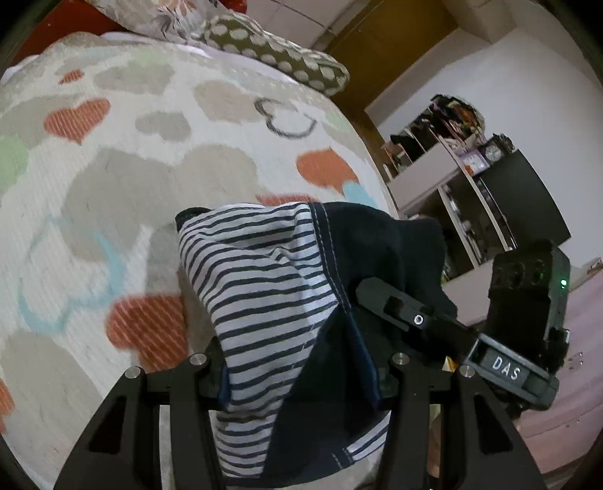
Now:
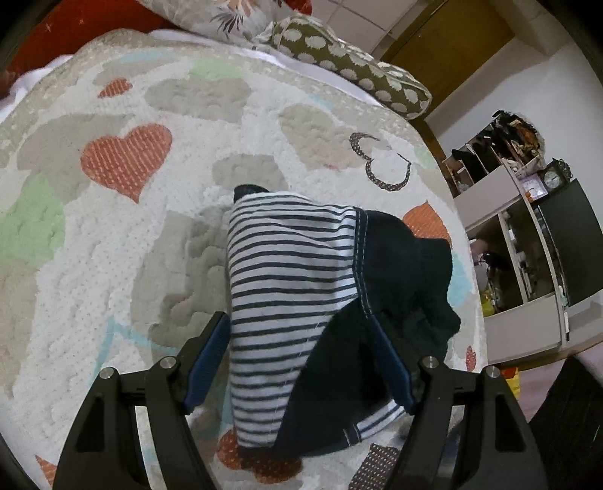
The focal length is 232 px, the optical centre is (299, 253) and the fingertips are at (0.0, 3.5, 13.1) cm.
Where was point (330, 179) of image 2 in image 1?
[231, 129]
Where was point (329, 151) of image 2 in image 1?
[233, 110]
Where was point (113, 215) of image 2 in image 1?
[63, 152]
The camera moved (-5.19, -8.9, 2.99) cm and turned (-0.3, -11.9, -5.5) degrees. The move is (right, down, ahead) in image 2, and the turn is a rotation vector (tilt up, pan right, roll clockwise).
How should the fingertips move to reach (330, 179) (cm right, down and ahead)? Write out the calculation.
Same point in image 1: (231, 129)
Lens distortion: too large to triangulate
Depth by eye ≈ 23.8 cm
Right of the camera ≈ 3.4 cm
Down from the camera ≈ -7.9 cm
From the fingertips = (right, down, depth) - fingertips = (3.4, -7.9, 23.8) - (0.0, 3.5, 13.1) = (3.4, -11.4, 10.7) cm
Between the fingers? no
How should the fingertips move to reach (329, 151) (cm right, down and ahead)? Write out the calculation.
Same point in image 1: (233, 110)
Lens distortion: too large to triangulate
Depth by eye ≈ 25.9 cm
Right of the camera ≈ 3.6 cm
Down from the camera ≈ -12.3 cm
From the fingertips = (right, down, depth) - fingertips = (3.6, -12.3, 25.9) - (0.0, 3.5, 13.1) = (3.6, -15.8, 12.8) cm
Between the fingers? no
